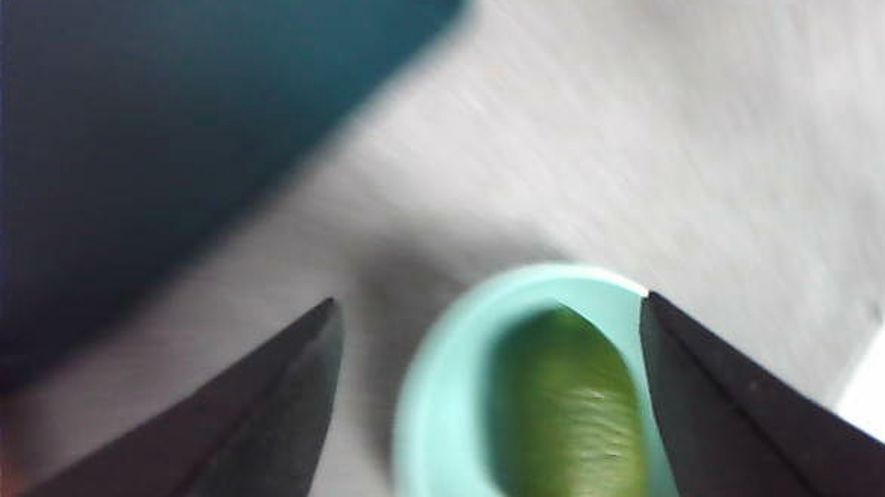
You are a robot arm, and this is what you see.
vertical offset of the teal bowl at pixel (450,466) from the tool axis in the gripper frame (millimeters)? 137 millimeters down
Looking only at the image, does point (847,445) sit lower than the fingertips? yes
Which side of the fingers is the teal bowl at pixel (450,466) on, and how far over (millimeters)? 18 millimeters to the left
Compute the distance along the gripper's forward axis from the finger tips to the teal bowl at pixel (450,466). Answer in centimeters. about 10.2 centimeters
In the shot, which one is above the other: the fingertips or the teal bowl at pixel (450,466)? the fingertips
